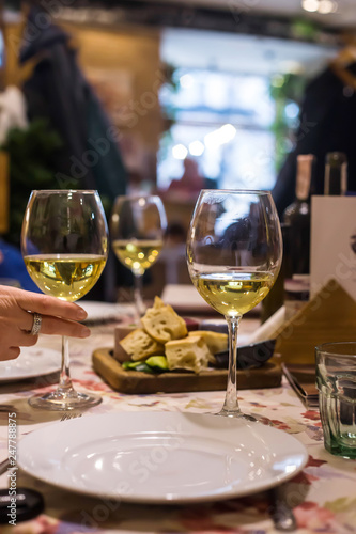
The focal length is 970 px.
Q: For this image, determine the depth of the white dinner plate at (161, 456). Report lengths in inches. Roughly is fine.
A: 35in.
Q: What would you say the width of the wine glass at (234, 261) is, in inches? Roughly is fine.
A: 4in.
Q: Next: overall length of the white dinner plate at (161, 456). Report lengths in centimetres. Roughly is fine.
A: 26cm.
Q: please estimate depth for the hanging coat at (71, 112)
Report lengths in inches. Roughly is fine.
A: 139in.
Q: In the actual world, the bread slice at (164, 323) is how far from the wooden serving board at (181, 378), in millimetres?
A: 78mm.
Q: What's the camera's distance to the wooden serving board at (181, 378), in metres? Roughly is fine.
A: 1.17m.
